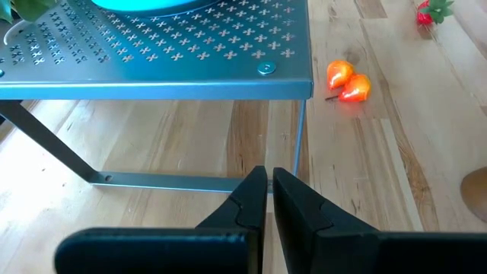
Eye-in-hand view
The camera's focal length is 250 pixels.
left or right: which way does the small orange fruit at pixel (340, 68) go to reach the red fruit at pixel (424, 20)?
right
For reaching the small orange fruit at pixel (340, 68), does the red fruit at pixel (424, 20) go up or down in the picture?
down
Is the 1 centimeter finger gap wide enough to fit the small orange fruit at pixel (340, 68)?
no
